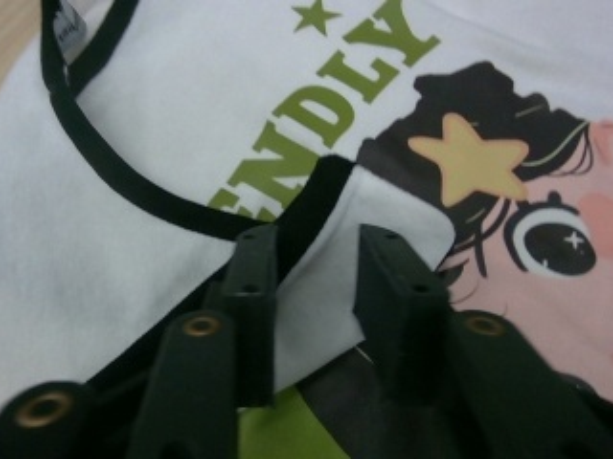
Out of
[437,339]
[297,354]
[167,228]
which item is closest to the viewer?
[437,339]

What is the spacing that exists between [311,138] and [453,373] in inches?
3.70

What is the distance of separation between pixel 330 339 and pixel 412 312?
30 millimetres

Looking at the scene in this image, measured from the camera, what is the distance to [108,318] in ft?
0.332

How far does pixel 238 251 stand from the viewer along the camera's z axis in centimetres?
8.9

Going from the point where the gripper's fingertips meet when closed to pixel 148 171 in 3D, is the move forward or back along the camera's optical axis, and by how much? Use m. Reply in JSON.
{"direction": "forward", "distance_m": 0.027}

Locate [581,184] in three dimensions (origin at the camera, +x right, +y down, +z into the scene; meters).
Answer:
(0.087, -0.014, 0.135)

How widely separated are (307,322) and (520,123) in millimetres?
102

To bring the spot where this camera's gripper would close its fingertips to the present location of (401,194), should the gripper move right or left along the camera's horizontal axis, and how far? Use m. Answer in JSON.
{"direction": "right", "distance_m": 0.026}

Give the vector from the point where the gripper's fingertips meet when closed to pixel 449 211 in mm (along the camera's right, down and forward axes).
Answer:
(41, -13, 18)

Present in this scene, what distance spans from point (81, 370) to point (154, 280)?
2.7cm

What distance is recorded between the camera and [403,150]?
139 millimetres

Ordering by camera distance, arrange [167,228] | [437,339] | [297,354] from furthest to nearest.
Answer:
[167,228] > [297,354] > [437,339]

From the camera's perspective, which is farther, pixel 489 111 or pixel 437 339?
pixel 489 111

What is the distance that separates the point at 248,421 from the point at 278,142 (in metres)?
0.087

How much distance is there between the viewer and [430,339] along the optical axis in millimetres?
75

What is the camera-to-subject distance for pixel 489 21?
159mm

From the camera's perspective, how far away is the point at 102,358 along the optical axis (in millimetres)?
97

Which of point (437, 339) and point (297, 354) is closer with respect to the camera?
point (437, 339)

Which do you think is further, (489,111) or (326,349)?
(489,111)

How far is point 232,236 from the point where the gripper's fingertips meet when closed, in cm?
2.4

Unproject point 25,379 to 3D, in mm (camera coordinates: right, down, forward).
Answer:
(-67, 36, 95)

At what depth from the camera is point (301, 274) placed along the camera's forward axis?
10.4cm

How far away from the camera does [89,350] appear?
9.7 centimetres

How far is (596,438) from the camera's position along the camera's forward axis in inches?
1.92

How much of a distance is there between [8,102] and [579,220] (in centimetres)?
19.4

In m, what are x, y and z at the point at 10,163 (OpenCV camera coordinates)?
(-0.097, -0.022, 0.130)
